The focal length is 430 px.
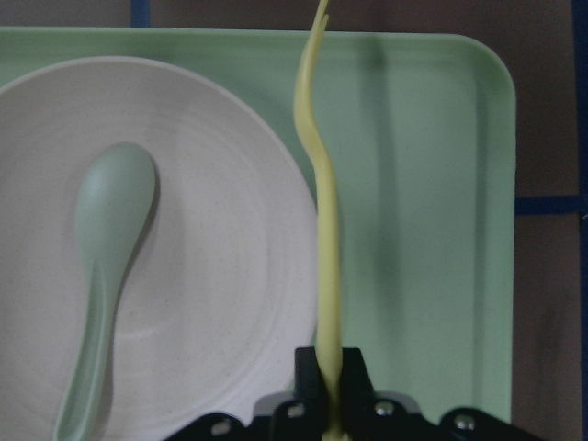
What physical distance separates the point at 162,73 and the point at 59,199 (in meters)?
0.083

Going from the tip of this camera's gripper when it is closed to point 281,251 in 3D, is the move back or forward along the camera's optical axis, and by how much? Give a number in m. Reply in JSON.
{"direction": "forward", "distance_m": 0.054}

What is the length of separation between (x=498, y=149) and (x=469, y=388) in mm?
124

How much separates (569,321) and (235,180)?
188mm

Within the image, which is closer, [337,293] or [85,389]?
[337,293]

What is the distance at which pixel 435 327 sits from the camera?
0.219 meters

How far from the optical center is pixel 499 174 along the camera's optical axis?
219 millimetres

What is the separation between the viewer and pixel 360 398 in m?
0.122

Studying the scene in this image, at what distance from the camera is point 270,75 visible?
0.219m

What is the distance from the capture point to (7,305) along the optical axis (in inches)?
8.51

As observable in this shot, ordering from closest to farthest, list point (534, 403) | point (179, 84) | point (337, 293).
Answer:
point (337, 293) → point (179, 84) → point (534, 403)

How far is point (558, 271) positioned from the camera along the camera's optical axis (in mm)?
222

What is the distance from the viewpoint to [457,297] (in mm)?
219

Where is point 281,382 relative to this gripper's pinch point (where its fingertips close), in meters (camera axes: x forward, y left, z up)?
(0.050, 0.019, -0.022)

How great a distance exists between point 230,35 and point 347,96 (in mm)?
68

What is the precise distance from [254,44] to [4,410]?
8.93 inches

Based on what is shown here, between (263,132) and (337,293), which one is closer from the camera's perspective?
(337,293)

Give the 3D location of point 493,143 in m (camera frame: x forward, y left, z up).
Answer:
(0.220, -0.102, 0.040)

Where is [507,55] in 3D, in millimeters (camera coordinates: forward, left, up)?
(222, -111, 87)

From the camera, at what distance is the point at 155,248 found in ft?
0.712

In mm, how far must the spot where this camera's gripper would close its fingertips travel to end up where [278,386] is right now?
59

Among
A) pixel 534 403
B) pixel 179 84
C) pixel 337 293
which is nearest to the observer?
pixel 337 293

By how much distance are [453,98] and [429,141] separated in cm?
2.6

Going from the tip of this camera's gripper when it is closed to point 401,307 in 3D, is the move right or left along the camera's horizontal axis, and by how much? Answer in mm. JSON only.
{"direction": "right", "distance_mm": 42}

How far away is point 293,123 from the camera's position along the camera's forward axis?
21.9 centimetres

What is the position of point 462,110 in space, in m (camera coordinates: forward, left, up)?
(0.220, -0.087, 0.058)
